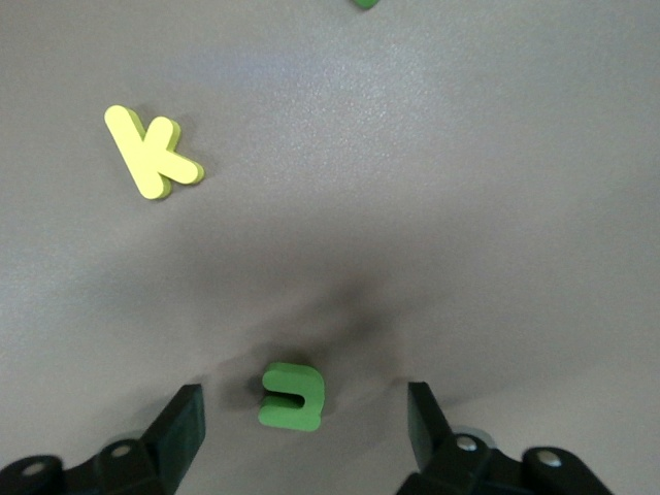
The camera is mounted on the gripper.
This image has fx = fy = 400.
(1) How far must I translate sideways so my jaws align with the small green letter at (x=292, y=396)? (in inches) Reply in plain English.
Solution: The side-to-side move that centers the gripper on the small green letter at (x=292, y=396) is 0.2 in to the left.
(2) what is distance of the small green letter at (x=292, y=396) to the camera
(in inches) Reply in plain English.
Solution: The range from the camera to the small green letter at (x=292, y=396) is 6.2 in.
